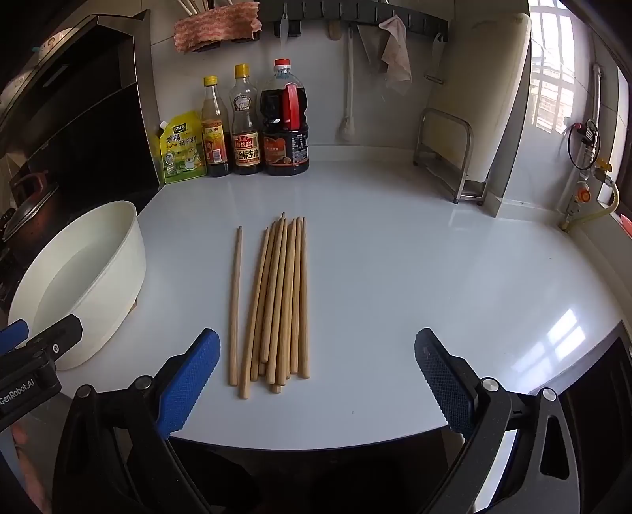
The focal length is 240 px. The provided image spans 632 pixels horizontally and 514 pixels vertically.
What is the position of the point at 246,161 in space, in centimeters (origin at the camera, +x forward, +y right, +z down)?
(48.7, -15.7, -23.9)

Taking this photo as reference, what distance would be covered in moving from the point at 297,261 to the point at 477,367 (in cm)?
23.7

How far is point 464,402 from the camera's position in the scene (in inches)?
2.38

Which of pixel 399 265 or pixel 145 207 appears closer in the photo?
pixel 399 265

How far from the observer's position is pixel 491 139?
11.57 inches

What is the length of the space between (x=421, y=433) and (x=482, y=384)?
13.4 cm

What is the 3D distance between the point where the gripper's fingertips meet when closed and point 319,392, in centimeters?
8.6

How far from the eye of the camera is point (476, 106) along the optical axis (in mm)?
297

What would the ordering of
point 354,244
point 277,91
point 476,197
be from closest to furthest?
point 354,244 → point 277,91 → point 476,197

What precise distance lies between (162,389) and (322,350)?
166 millimetres

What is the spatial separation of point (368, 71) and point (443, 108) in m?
0.190

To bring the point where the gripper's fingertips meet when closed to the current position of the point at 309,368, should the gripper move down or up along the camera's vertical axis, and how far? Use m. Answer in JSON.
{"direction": "down", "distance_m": 0.050}

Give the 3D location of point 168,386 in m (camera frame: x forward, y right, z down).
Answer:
(0.063, -0.050, 0.039)

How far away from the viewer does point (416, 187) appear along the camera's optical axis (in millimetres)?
464

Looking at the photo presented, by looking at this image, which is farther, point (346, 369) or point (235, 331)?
point (235, 331)

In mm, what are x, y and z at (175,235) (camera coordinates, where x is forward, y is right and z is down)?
(349, -234, -57)

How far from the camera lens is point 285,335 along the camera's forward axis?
21.4 cm

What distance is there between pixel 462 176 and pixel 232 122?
0.489 metres

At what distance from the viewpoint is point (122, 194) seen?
48.3cm

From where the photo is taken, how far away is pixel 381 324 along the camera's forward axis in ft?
0.764

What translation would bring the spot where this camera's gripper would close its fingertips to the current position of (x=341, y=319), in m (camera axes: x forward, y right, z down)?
(0.110, 0.023, 0.013)

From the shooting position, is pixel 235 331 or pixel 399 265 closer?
pixel 235 331

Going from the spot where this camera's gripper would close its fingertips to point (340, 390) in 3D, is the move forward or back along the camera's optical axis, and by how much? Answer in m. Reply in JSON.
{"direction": "forward", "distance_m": 0.056}

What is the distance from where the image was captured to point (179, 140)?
475mm

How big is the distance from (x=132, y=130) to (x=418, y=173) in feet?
2.336

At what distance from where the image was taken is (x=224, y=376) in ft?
0.630

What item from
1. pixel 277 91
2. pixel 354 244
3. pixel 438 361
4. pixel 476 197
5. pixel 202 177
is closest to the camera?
pixel 438 361
